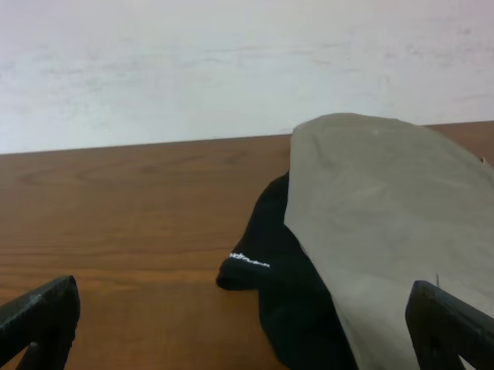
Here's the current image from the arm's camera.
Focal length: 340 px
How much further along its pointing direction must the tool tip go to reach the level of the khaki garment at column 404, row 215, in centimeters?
Estimated 20.1 cm.
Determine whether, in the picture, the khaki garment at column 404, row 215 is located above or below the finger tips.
In the picture, the khaki garment at column 404, row 215 is above the finger tips.
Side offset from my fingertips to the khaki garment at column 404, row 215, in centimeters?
About 15.1 cm right.
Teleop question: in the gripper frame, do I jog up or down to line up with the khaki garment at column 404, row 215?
Go down.
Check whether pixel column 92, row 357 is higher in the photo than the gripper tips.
No.
